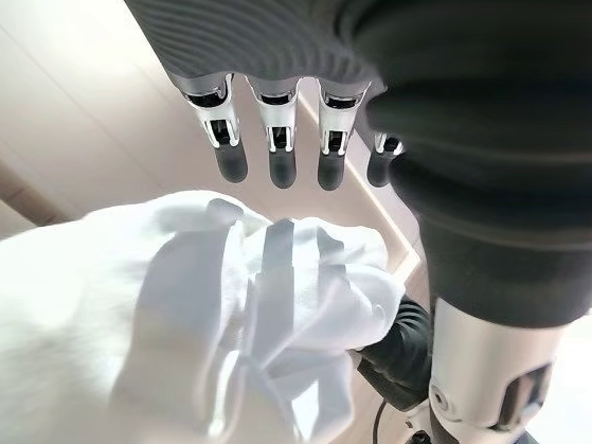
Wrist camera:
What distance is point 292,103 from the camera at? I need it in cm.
About 15.0 centimetres.

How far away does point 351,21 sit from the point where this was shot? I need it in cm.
About 6.2 centimetres from the camera.

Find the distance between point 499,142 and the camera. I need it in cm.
4.9 centimetres or so.

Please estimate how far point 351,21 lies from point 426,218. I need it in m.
Straight line: 0.039 metres.

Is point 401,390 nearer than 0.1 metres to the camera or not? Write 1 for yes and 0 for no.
0

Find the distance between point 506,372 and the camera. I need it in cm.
Its depth is about 7.2 centimetres.

